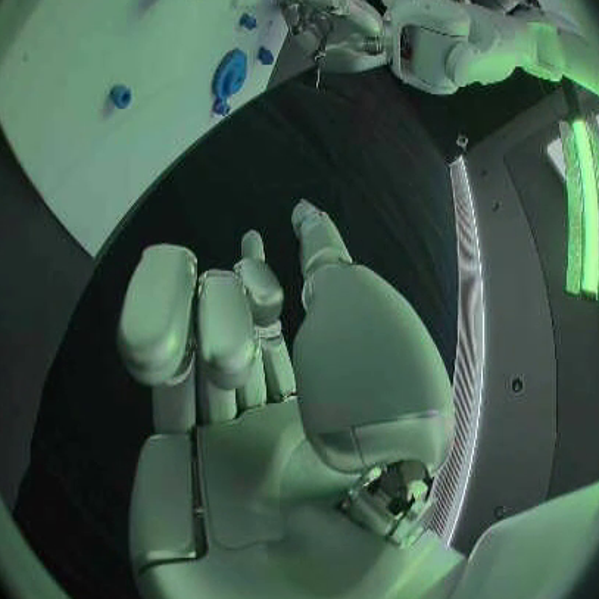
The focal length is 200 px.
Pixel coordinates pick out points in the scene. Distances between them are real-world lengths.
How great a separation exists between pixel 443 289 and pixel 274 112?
1.35 m

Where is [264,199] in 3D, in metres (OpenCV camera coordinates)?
(-0.121, -0.275, 0.638)

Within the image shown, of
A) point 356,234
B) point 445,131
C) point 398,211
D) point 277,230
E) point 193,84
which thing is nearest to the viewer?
point 193,84

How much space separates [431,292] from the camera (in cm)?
107.5

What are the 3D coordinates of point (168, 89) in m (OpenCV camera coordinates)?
(-0.132, -0.166, 0.127)

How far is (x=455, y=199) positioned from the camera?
177.1 cm

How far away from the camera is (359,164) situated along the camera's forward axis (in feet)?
3.12

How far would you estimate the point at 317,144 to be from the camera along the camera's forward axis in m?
0.82

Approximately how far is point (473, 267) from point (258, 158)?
1.93m

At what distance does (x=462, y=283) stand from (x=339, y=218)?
1.34 meters

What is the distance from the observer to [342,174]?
0.86m

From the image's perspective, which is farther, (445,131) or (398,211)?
(445,131)

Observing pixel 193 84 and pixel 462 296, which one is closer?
pixel 193 84

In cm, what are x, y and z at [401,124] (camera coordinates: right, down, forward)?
(97.0, -131.5, 143.9)

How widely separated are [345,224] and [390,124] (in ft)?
3.94

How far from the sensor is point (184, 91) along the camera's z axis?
0.491 ft

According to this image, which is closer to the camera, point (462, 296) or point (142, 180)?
point (142, 180)

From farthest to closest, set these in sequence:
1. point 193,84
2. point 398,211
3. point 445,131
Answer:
1. point 445,131
2. point 398,211
3. point 193,84

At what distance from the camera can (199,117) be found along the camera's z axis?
0.21 meters

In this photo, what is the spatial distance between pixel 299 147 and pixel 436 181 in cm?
161.9

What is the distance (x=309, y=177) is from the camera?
29.91 inches

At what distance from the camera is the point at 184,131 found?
0.20 metres

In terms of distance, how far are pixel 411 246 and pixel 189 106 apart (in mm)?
1181
